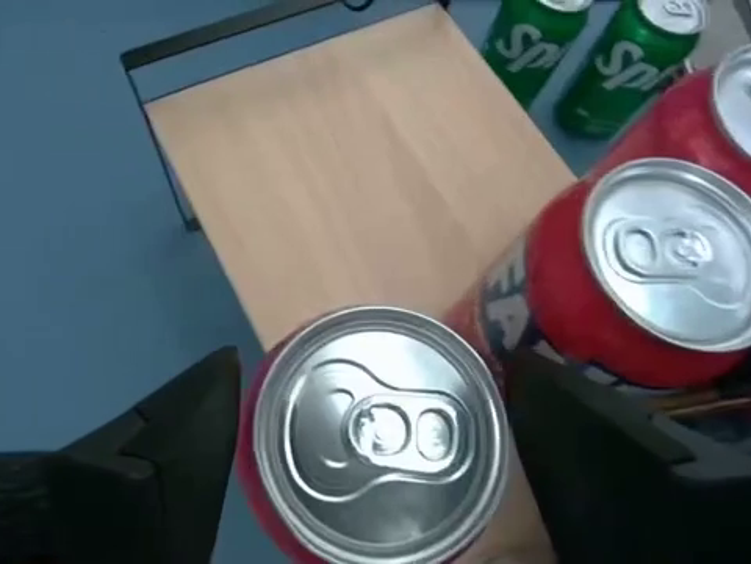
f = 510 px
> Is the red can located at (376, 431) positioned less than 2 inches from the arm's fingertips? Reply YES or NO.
YES.
